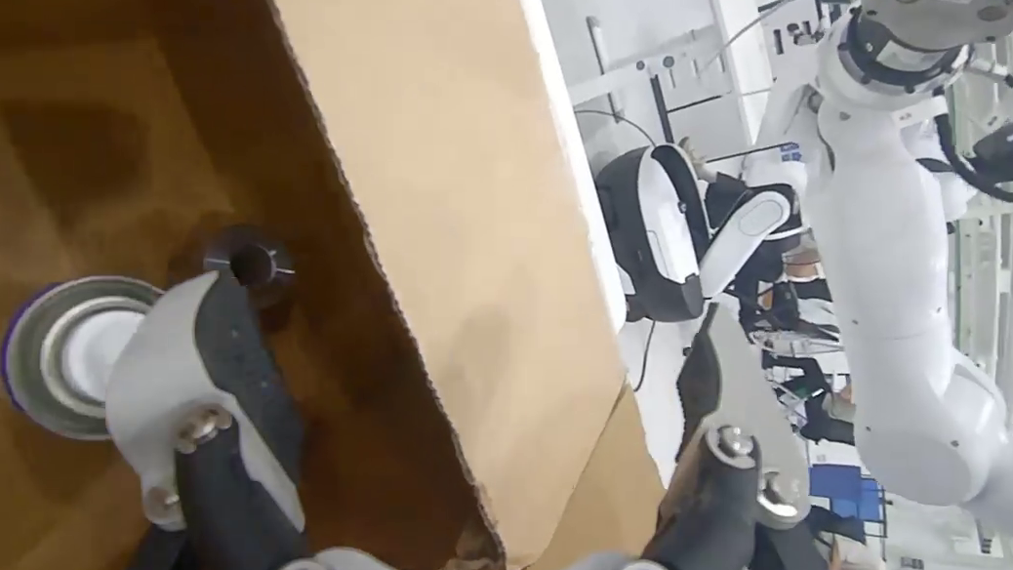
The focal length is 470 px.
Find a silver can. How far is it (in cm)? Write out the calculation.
Pixel: (57, 367)
Opposite edges: (42, 427), (97, 276)
Span in pixels = sqrt((97 - 42)^2 + (427 - 276)^2) = 161 px
True span ≈ 3.9 cm
Depth = focal length * true span / span in pixels = 470 * 3.9 / 161 = 11.4 cm
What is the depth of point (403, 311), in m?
0.114
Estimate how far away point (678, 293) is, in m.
1.789
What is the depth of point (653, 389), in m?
2.271
